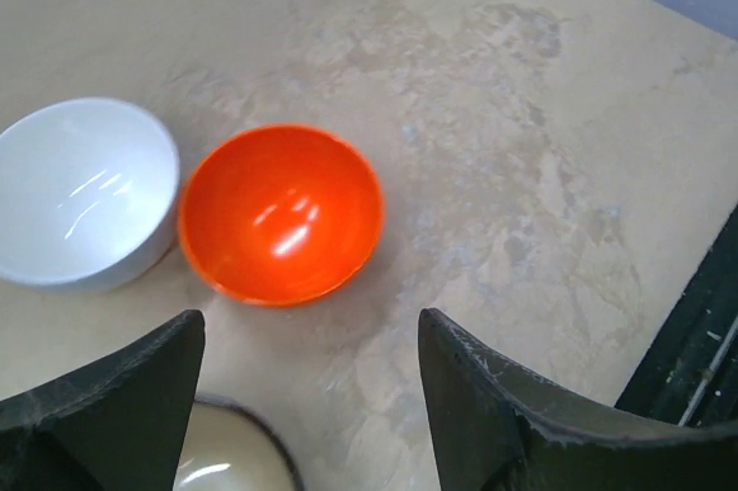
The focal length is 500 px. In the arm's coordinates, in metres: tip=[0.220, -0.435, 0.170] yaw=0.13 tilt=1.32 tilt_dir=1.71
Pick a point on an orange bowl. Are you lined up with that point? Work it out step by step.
Orange bowl: at (282, 211)
Going straight down, the gripper lands at: (332, 405)
Offset right in the image ≈ -0.030 m
Offset up in the image ≈ 0.113 m
Image right, in the arm's axes = (cos(yaw), sin(yaw)) = (cos(0.13), sin(0.13)) = (0.992, 0.130)
Image up, in the arm's axes = (-sin(yaw), cos(yaw)) = (-0.130, 0.992)
Move = offset right · image right + offset up · image up = -0.030 · (0.992, 0.130) + 0.113 · (-0.130, 0.992) = (-0.044, 0.108) m
Goal = tip + move = (0.220, -0.435) + (-0.044, 0.108) = (0.176, -0.327) m
Distance to move = √((-0.044)² + 0.108²) = 0.117 m
Lined up (within 0.02 m)? 0.117 ≥ 0.02, so no
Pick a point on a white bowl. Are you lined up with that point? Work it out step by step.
White bowl: at (67, 202)
Going straight down, the gripper lands at: (332, 405)
Offset right in the image ≈ -0.161 m
Offset up in the image ≈ 0.116 m
Image right, in the arm's axes = (cos(yaw), sin(yaw)) = (cos(0.13), sin(0.13)) = (0.992, 0.130)
Image up, in the arm's axes = (-sin(yaw), cos(yaw)) = (-0.130, 0.992)
Move = offset right · image right + offset up · image up = -0.161 · (0.992, 0.130) + 0.116 · (-0.130, 0.992) = (-0.175, 0.094) m
Goal = tip + move = (0.220, -0.435) + (-0.175, 0.094) = (0.045, -0.341) m
Distance to move = √((-0.175)² + 0.094²) = 0.199 m
Lined up (within 0.02 m)? 0.199 ≥ 0.02, so no
